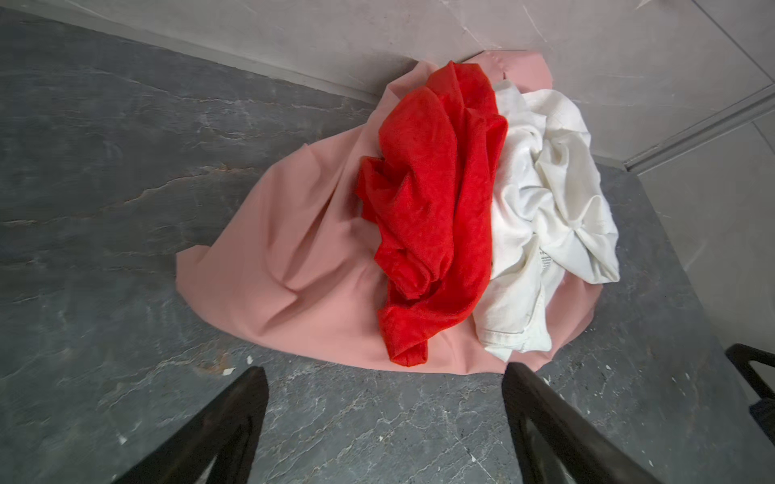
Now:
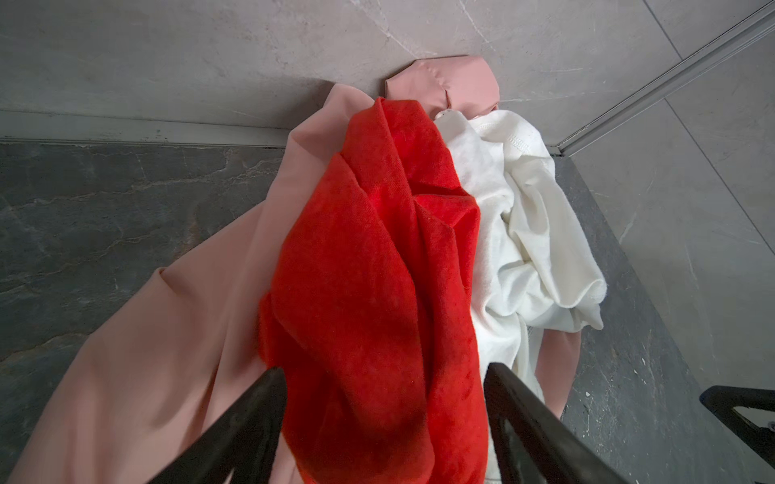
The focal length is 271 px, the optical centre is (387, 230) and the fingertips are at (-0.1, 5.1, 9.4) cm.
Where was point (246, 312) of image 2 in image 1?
[351, 171]
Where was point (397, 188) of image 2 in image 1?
[456, 99]
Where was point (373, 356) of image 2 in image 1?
[428, 161]
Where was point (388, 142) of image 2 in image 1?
[454, 81]
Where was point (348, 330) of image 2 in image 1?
[418, 148]
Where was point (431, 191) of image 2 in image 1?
[477, 112]
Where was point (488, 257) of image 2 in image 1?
[511, 162]
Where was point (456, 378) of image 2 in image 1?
[473, 200]
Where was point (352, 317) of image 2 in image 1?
[421, 143]
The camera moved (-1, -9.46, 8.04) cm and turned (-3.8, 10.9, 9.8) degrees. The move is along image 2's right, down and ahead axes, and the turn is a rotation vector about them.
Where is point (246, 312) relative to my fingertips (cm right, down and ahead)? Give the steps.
Same point in image 1: (351, 171)
Lens distortion: small
Corrected for the turn = (351, 171) rotated by (3.8, -10.9, -9.8) degrees = (284, 161)
Disparity in y = 161 - 312 = -151 px
Pixels from centre = 161 - 230 = -69 px
Depth = (focal length * move down - pixels from centre * move ahead) / disparity = (271 * (-9.46) - (-69) * 8.04) / (-151) = (-2563.66 - (-554.76)) / (-151) = -2008.9 / (-151) = 13.3 cm
Right of the camera ≈ -7.0 cm
Down from the camera ≈ 3.8 cm
Offset = (right, down, depth) - fingertips = (-7.0, 3.8, 13.3) - (-0.1, 5.1, 9.4) = (-6.9, -1.3, 3.9) cm
Is that point where the fingertips would close? no
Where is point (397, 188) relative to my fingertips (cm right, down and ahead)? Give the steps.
Same point in image 1: (456, 99)
Lens distortion: small, but non-square pixels can throw off triangulation
Depth ≈ 12.4 cm
Right of the camera = (x - centre x) * depth / focal length = (397 - 387) * 12.4 / 271 = 0.5 cm
Down from the camera = (y - centre y) * depth / focal length = (188 - 230) * 12.4 / 271 = -1.9 cm
Offset = (right, down, depth) - fingertips = (0.5, -1.9, 12.4) - (-0.1, 5.1, 9.4) = (0.6, -7.0, 3.0) cm
Is that point where the fingertips would close? no
